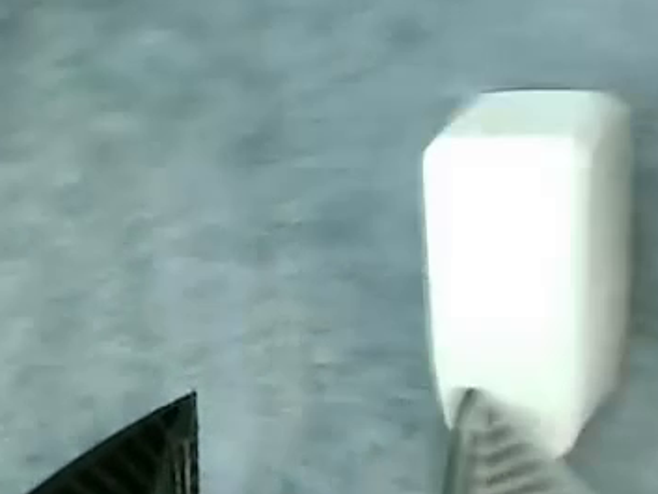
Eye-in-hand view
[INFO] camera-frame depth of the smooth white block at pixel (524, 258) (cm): 11.8
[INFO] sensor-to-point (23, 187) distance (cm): 13.3
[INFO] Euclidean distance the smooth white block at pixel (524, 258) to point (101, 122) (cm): 6.6
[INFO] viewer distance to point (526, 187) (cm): 11.4
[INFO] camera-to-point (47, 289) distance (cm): 13.9
